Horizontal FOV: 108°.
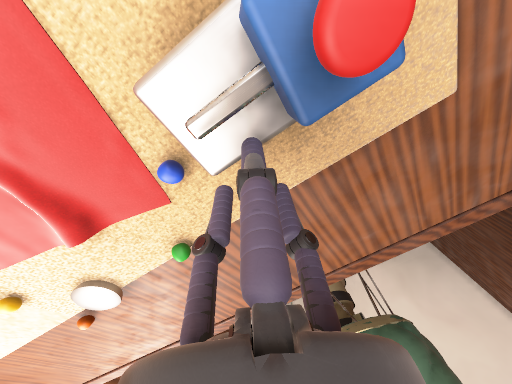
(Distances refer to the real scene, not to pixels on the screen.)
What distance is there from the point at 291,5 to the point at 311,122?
42 mm

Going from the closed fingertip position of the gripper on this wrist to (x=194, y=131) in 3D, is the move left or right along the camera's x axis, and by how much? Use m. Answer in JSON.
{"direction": "left", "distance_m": 0.031}

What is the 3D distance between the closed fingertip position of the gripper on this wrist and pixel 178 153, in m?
0.087

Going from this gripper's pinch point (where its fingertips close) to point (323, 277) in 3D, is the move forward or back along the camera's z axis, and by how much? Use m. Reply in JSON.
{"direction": "back", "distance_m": 0.036}

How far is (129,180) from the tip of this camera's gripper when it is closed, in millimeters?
129

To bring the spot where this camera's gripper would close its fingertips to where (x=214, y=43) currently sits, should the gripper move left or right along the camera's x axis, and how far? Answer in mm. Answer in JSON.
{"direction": "left", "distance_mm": 19}

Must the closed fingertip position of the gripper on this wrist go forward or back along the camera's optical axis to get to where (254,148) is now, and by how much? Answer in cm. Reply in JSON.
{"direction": "back", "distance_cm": 2.5}

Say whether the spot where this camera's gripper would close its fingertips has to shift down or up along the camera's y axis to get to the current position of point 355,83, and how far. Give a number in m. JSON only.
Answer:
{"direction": "up", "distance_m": 0.043}

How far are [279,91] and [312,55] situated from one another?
0.88 inches

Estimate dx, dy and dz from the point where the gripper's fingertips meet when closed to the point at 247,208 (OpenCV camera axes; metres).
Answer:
(-0.001, 0.009, -0.069)

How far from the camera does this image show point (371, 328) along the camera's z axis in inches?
16.80

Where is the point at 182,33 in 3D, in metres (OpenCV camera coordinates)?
(-0.050, -0.108, 0.127)

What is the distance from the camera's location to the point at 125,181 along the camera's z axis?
180 mm

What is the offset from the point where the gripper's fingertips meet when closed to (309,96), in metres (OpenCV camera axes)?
(0.025, -0.038, -0.050)

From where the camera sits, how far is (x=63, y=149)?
15.8 centimetres

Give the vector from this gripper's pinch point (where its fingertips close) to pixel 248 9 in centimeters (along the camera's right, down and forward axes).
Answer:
(0.0, -6.0, -6.6)

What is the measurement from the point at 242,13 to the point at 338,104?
0.173 ft

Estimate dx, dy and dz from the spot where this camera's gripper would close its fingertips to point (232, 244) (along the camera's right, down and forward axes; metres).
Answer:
(-0.031, 0.078, 0.136)

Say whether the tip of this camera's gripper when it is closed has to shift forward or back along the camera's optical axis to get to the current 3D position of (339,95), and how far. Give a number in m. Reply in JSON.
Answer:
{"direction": "back", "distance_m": 0.049}

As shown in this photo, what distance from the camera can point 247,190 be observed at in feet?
0.226
